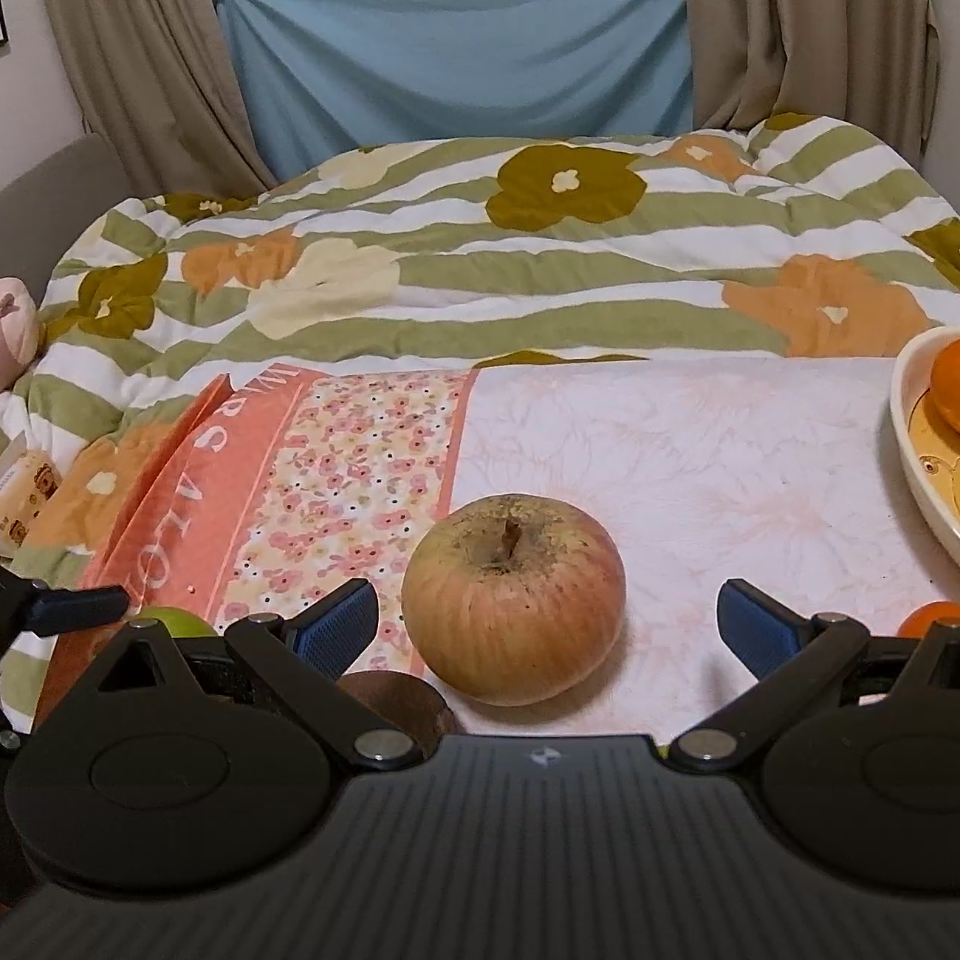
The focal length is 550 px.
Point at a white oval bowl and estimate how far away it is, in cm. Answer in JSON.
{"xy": [927, 510], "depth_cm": 19.4}
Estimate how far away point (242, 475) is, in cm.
27.7
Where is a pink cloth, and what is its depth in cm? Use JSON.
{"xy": [719, 458], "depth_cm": 25.3}
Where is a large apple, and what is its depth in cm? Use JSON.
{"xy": [514, 608], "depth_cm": 15.3}
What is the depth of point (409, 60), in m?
1.076
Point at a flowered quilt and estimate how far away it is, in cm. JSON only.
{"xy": [536, 242], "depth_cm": 74.1}
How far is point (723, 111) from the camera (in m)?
1.020
